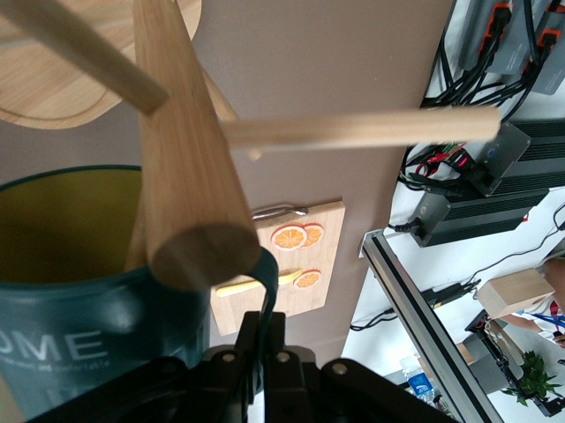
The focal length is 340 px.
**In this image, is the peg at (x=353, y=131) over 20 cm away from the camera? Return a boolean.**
false

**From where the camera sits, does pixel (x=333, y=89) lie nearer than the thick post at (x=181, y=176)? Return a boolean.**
false

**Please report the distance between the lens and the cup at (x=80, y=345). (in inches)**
3.8 in

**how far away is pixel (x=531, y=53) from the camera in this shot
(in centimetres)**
36.4 cm

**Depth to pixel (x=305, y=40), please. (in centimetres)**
34.4 cm

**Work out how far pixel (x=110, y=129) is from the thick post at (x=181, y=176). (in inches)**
12.5 in

